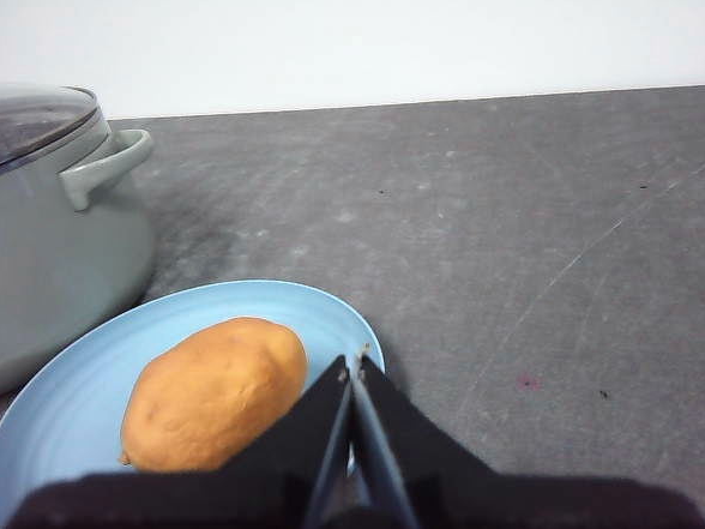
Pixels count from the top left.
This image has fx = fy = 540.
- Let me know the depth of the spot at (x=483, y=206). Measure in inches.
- Approx. 18.0 inches.
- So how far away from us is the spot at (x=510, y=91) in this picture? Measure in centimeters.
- Approx. 70.3 centimeters.
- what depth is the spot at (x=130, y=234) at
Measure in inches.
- Approx. 14.3 inches.
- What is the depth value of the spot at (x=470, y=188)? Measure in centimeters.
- Approx. 49.1 centimeters.
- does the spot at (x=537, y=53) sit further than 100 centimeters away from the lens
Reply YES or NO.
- NO.
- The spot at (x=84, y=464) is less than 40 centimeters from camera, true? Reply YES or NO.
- YES.
